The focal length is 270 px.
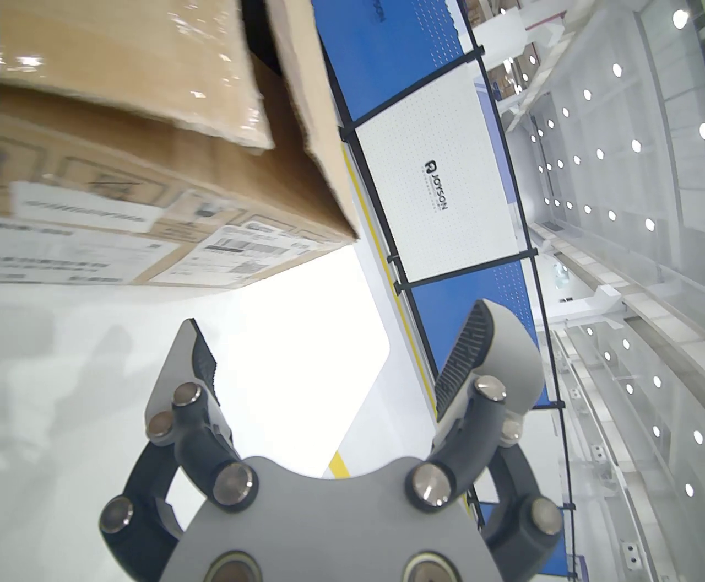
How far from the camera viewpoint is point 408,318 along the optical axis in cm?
258.0

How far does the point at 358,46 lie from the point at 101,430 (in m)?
2.877

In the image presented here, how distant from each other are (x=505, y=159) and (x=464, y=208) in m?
0.463

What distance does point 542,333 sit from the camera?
2246 mm

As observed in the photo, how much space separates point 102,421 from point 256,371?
0.136 meters

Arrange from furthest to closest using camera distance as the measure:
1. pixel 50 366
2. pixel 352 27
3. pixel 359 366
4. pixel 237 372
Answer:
pixel 352 27 → pixel 359 366 → pixel 237 372 → pixel 50 366

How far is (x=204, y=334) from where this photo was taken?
25.9 centimetres

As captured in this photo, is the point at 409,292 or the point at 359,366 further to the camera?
the point at 409,292

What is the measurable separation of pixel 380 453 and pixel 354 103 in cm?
274.9

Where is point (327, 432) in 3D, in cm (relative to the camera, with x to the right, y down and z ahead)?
(-1.9, 19.4, 36.8)

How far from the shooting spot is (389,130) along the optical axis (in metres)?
2.225

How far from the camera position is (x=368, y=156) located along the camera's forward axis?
2381 mm

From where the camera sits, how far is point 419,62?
192.9cm

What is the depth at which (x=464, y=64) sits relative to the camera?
1.555m

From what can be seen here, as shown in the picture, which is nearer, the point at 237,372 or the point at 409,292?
the point at 237,372

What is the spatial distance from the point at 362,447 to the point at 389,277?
1370mm

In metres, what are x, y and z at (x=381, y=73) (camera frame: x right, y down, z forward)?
(0.342, -1.811, 2.076)

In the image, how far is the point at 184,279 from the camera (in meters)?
0.233

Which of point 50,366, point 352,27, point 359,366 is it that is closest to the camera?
point 50,366

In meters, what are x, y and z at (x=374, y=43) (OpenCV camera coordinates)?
(0.280, -2.023, 2.011)

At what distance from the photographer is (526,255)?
2.084 meters

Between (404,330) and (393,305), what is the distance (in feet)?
0.877

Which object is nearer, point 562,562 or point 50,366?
point 50,366
